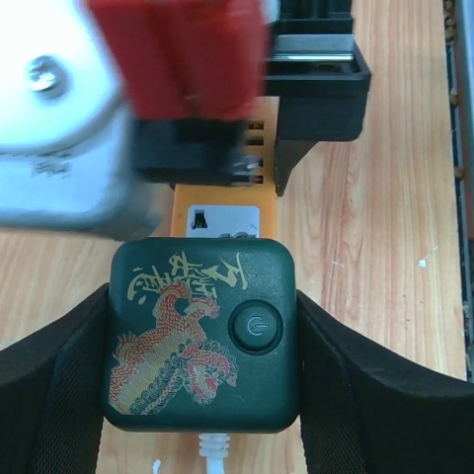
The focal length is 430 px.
[request] I'm curious how wide the dark green cube-shaped plug is. Answer in cm. Format: JSON
[reply] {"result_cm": 5.1}
[request] Which of the dark green cube-shaped plug and the orange plastic power strip is at the front, depth-wise? Format: JSON
[reply] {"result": "dark green cube-shaped plug"}
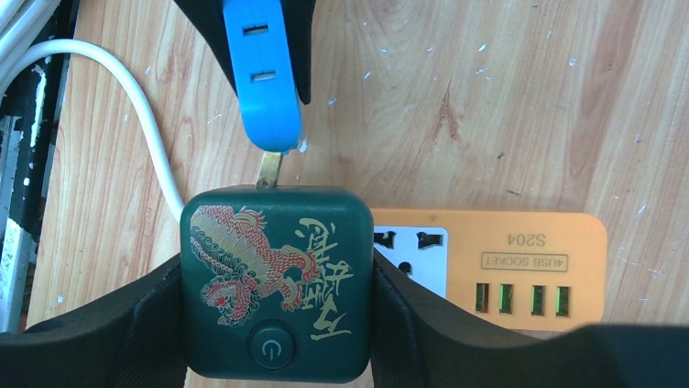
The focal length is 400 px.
[request] Which of the dark green cube-shaped plug and the orange plastic power strip is at the front, depth-wise? Format: JSON
[reply] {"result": "dark green cube-shaped plug"}
